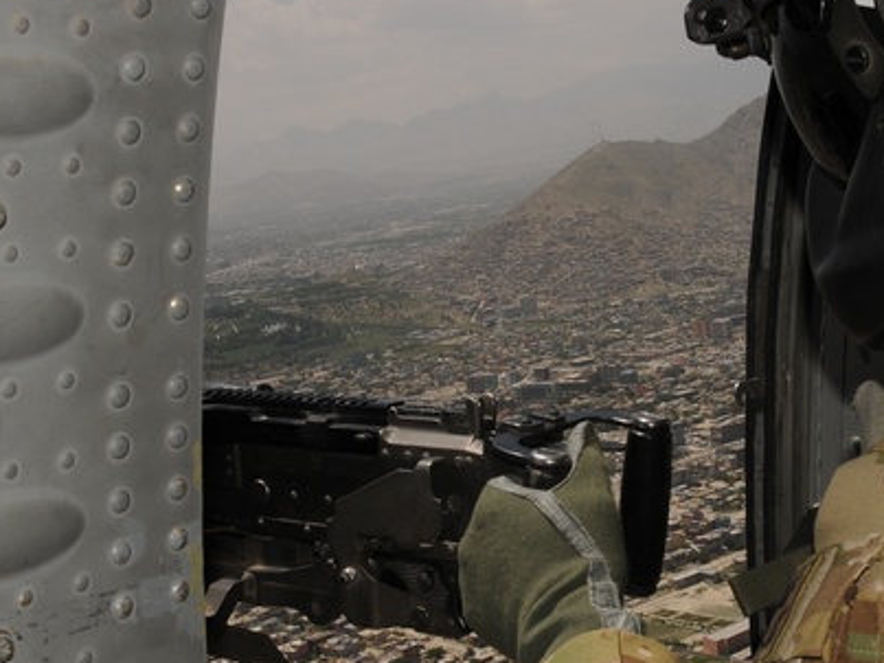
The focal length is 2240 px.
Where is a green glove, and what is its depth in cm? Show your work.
Position in the image: (545, 560)
Opposite edges: (505, 655), (595, 431)
Size in the image = sqrt((595 - 505)^2 + (655 - 431)^2) = 241 px
Actual size ≈ 13.7 cm
Distance = focal length * actual size / size in the image = 2240 * 13.7 / 241 = 127.3 cm
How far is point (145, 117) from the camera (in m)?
1.100
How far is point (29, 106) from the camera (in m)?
1.055
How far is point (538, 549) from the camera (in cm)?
126.3
